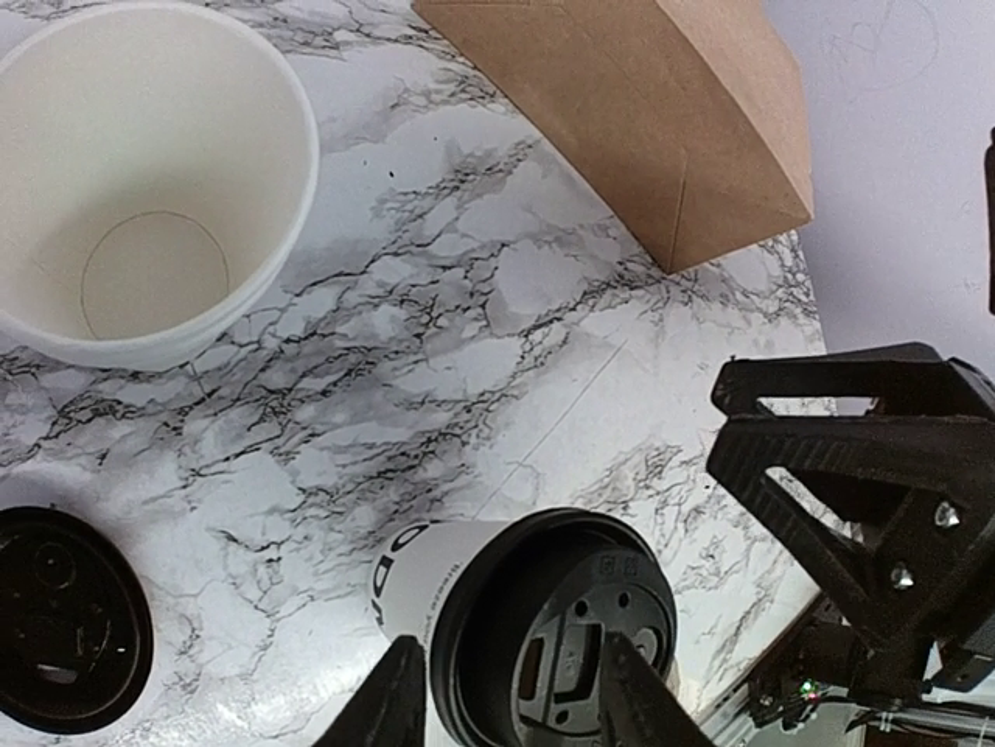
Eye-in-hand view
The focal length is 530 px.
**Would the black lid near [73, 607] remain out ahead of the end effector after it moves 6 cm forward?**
no

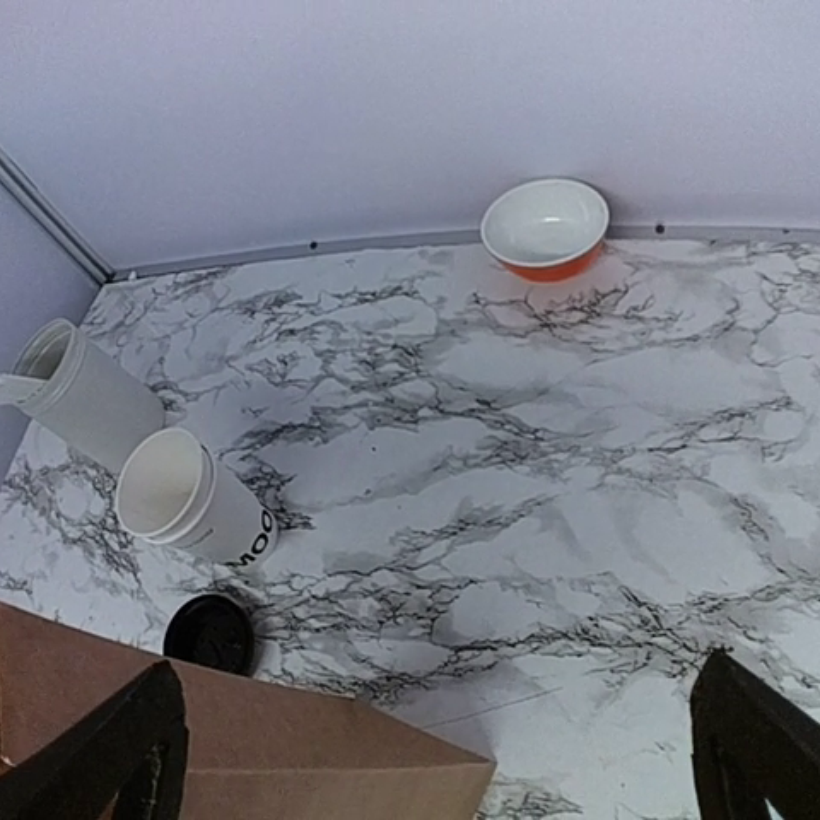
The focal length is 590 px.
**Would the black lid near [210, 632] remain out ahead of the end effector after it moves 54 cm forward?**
no

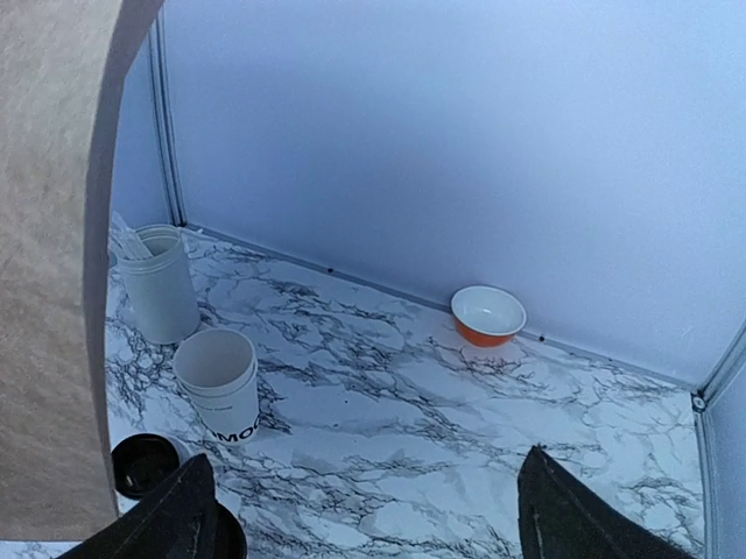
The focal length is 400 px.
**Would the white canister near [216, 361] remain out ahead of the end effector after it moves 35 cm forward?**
no

